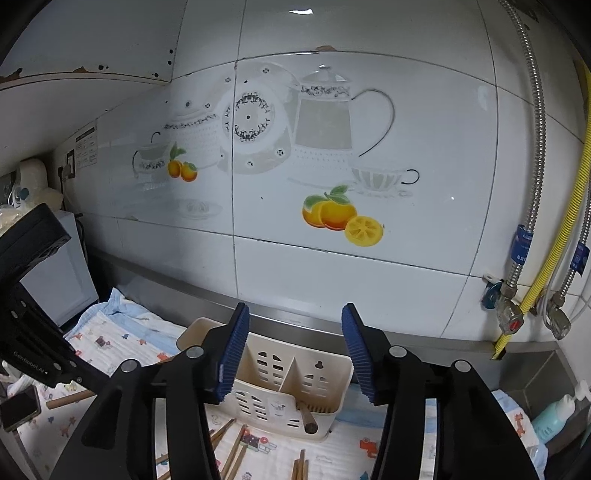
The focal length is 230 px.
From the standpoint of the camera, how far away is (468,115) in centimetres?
18.0

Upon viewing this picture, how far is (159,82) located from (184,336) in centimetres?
37.2

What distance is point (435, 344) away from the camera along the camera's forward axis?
0.271 m

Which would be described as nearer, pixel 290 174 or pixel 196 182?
pixel 290 174

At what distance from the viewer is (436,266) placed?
25.3 centimetres

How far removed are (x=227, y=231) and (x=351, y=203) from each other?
0.179 m

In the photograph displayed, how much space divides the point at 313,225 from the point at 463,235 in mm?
192

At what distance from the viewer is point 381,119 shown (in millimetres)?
218

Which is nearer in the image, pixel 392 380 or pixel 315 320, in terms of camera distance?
pixel 392 380

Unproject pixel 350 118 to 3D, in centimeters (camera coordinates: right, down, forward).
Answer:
(6.2, -13.5, 22.8)

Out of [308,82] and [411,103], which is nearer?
[411,103]

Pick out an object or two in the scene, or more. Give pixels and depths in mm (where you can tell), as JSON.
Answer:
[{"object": "white appliance", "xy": [61, 280]}, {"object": "teal bottle", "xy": [554, 416]}, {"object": "caddy", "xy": [287, 378], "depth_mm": 240}, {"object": "phone", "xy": [20, 408]}]

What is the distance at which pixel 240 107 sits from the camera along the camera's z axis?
25.8 cm

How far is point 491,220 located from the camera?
0.210 m

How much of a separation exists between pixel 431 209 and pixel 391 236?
0.195 feet

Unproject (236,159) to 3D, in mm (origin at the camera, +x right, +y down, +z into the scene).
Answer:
(-77, -106, 285)

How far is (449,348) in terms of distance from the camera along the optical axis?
259 mm

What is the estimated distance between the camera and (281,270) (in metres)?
0.323
